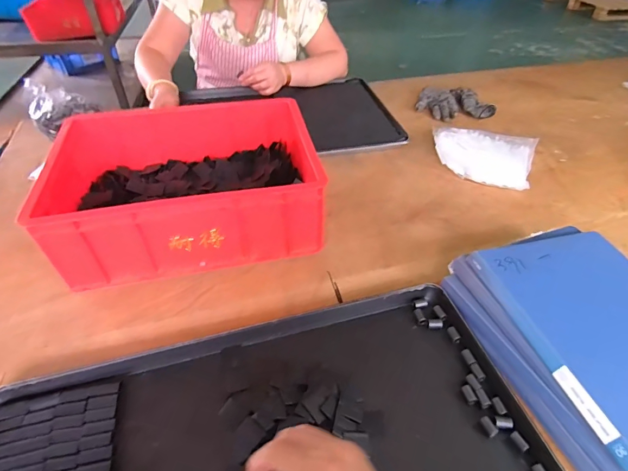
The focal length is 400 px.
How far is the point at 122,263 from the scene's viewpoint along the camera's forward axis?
23.69 inches

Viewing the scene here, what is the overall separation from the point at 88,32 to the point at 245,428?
2.13 m

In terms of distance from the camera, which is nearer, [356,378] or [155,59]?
[356,378]

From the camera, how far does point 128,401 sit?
1.578 feet

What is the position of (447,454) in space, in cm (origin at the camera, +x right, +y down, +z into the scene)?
(15.1, 24.7, 44.0)

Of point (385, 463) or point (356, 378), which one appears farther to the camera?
point (356, 378)

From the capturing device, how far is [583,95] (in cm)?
110.7

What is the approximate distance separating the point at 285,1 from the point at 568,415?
3.687 feet

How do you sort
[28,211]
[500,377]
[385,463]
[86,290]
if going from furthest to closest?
[86,290] → [28,211] → [500,377] → [385,463]

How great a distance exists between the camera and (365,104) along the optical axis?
1.04m

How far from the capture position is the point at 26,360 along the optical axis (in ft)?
1.75

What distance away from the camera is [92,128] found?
702mm

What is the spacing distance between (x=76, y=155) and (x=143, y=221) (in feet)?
0.85

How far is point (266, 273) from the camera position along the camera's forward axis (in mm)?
637

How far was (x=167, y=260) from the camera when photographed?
616 mm

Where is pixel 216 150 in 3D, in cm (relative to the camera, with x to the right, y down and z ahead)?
(-19.8, -17.4, 82.4)

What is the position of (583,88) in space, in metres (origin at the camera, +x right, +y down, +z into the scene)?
(0.803, -0.438, 1.140)

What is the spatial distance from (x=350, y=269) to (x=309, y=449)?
363mm

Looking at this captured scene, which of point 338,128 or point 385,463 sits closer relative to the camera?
point 385,463

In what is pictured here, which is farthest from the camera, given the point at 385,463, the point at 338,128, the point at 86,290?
the point at 338,128

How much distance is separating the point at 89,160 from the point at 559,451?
0.83m

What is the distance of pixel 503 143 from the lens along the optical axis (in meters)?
0.89

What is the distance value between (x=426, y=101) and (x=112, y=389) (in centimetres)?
97.3
